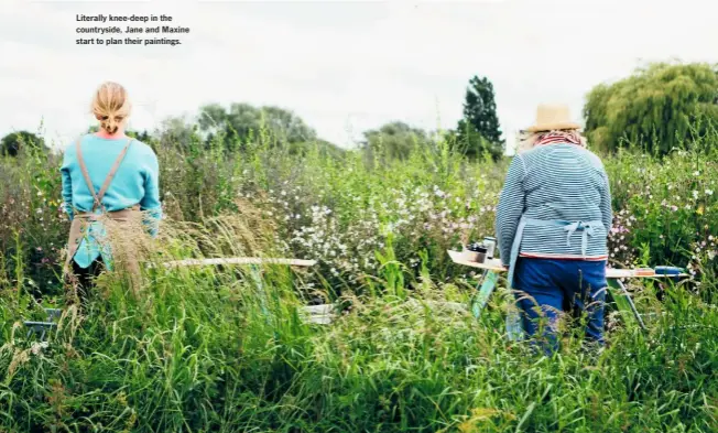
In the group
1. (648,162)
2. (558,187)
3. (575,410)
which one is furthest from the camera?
(648,162)

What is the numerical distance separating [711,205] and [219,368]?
188 inches

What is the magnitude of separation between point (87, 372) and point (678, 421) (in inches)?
112

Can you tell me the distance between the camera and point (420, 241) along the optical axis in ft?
23.0

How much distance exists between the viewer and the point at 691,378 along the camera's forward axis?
14.9ft

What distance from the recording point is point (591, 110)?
55000mm

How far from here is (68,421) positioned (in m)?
4.23

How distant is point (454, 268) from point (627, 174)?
2343 mm

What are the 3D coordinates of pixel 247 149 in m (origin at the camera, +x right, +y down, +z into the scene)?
(-1.16, -0.70, 9.16)

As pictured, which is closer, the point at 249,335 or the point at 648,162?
the point at 249,335

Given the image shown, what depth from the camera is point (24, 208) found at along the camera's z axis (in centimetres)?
779

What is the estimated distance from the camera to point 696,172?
7445 millimetres

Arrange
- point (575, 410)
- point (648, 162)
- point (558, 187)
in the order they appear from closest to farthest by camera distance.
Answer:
point (575, 410) → point (558, 187) → point (648, 162)

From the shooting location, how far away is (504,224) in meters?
4.97

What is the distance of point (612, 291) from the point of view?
5.20 meters

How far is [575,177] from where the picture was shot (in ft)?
16.2

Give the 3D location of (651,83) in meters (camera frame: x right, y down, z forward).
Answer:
(17.50, -7.97, 52.91)

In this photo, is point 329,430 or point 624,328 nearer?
point 329,430

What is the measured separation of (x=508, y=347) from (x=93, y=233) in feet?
8.01

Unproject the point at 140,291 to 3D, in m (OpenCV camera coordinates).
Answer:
(-1.19, 0.41, 4.79)

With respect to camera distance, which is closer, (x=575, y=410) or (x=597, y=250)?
(x=575, y=410)

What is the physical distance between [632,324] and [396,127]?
53979 millimetres

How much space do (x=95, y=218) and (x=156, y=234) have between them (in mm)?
409
